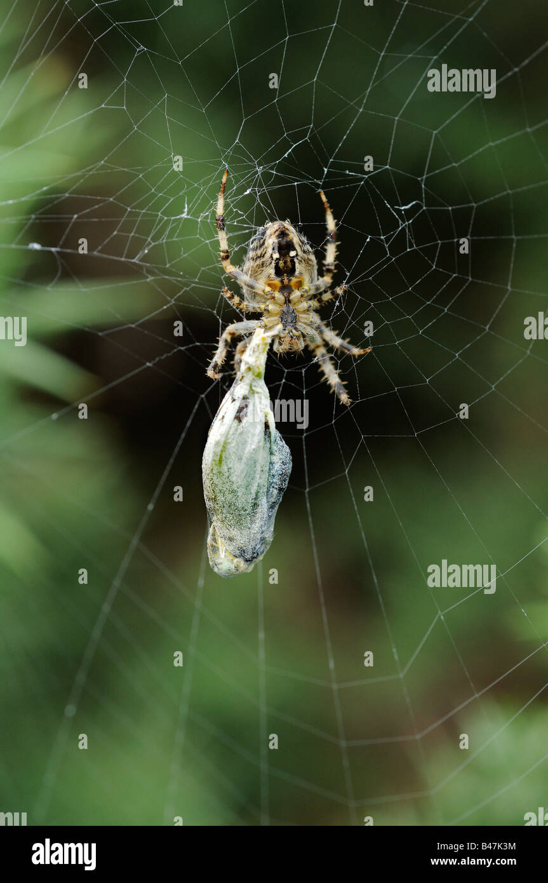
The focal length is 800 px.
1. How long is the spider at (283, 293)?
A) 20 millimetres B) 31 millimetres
B) 31 millimetres
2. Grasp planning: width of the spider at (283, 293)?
16 millimetres
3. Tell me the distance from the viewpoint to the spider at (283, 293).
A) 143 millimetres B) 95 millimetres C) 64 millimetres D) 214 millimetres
B) 95 millimetres
